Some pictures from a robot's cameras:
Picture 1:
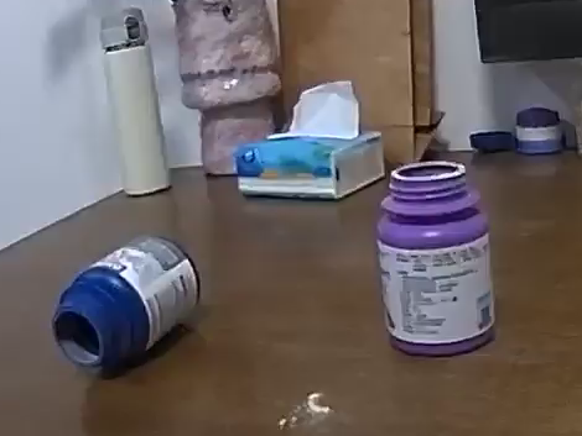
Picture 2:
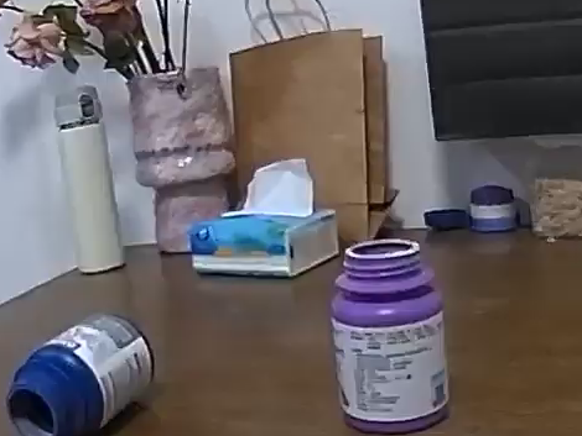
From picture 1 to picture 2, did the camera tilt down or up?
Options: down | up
up
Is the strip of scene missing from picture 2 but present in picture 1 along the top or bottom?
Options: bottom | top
bottom
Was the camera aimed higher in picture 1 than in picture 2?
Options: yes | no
no
